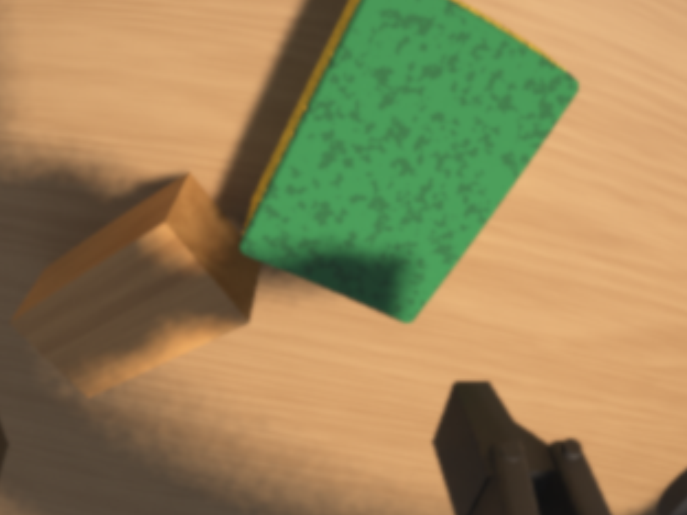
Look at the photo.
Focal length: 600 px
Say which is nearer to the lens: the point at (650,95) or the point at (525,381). Looks like the point at (650,95).
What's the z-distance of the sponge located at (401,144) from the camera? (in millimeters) Somewhere near 169 millimetres.
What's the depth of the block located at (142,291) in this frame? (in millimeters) About 194 millimetres from the camera.
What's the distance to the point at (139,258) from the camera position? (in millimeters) It's about 186 millimetres away.
